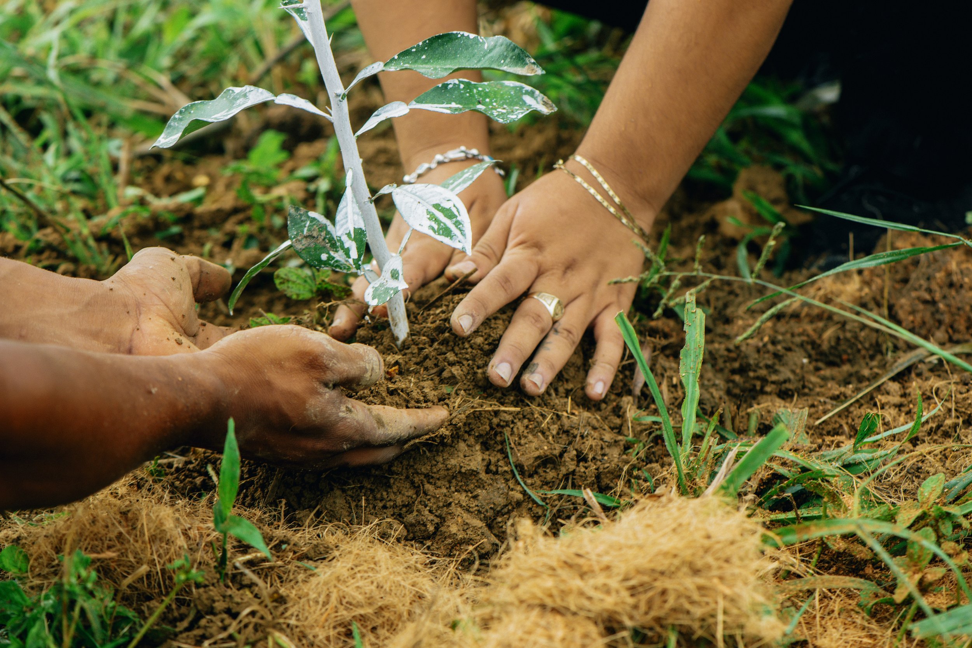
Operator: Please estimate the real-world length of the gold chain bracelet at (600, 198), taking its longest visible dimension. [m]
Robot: 0.074
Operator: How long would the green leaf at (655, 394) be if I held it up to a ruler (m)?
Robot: 0.094
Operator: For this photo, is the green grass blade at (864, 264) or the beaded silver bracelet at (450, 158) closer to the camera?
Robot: green grass blade
